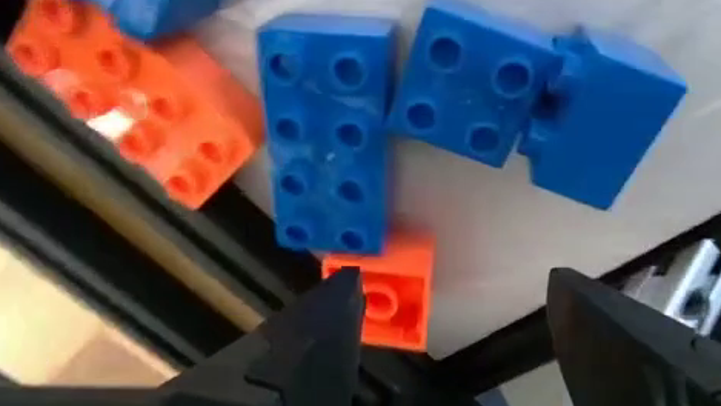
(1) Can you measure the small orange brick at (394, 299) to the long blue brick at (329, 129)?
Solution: 5.4 centimeters
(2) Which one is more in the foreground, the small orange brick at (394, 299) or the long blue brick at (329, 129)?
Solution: the long blue brick
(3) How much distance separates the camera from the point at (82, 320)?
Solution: 22.4 centimeters
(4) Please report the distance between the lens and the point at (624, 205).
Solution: 14.2 centimeters
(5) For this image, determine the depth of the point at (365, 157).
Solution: 12.6 centimeters
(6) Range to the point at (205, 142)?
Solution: 13.4 centimeters
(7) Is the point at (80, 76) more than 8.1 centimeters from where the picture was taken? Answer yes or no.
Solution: yes
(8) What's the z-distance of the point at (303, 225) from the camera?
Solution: 13.9 centimeters
